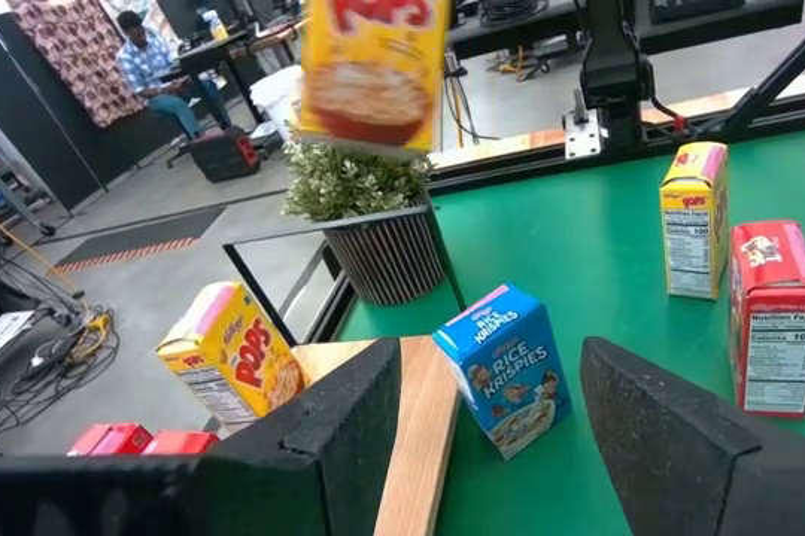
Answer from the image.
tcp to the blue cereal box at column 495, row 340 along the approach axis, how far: 19.1 cm
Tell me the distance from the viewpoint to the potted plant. 49.1 cm
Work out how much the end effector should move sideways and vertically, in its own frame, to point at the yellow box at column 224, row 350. left 17.9 cm, then down 12.3 cm
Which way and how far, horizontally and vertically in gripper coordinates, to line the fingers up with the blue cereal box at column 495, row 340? right 2.1 cm, then down 9.7 cm
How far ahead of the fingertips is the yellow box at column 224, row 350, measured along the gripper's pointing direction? 22.1 cm
